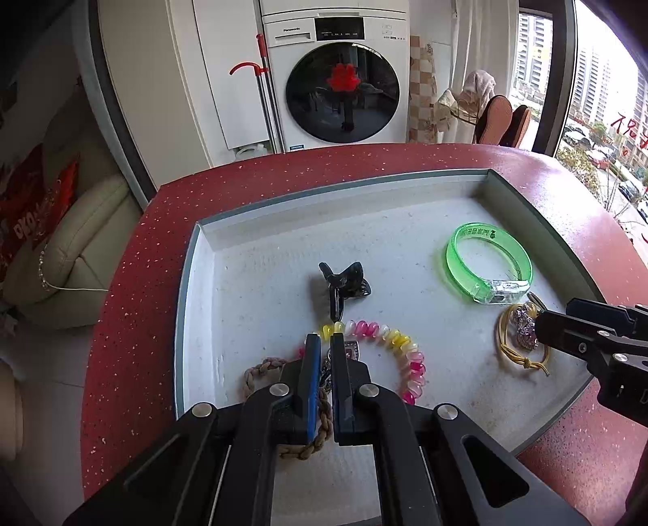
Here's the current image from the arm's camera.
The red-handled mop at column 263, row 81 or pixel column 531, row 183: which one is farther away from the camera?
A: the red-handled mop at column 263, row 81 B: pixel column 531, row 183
A: the red-handled mop at column 263, row 81
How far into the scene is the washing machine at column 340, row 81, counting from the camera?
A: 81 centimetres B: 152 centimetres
A: 81 centimetres
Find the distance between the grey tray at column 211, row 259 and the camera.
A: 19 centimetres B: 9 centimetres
A: 19 centimetres
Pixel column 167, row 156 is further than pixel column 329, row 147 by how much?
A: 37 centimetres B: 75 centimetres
A: 37 centimetres
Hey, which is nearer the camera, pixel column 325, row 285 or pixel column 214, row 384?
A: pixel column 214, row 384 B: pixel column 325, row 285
A: pixel column 214, row 384
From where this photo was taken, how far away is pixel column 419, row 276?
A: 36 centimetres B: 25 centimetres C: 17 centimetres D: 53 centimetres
C: 17 centimetres
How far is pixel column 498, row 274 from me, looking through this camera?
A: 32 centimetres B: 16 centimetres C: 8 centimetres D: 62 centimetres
B: 16 centimetres
